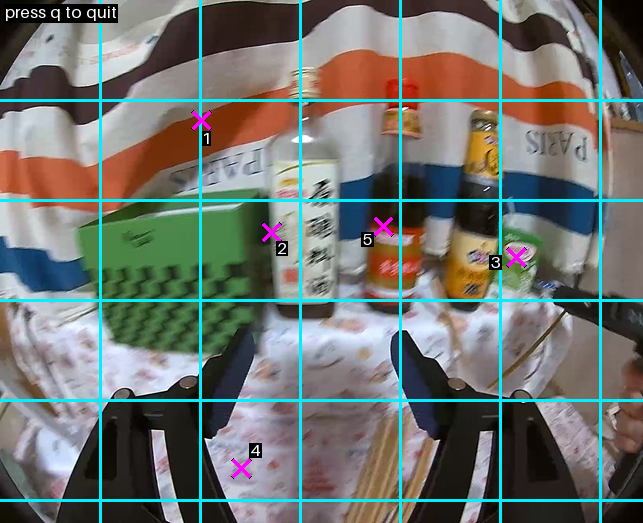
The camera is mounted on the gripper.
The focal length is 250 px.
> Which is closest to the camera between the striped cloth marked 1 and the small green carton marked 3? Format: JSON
{"estimate": "striped cloth"}
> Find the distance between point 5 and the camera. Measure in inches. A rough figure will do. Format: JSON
{"estimate_in": 9}
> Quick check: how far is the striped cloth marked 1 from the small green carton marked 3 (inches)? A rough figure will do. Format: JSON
{"estimate_in": 16}
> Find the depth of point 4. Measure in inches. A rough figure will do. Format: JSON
{"estimate_in": 8}
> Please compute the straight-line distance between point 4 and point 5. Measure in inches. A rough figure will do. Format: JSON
{"estimate_in": 12}
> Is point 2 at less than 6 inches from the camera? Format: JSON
{"estimate": false}
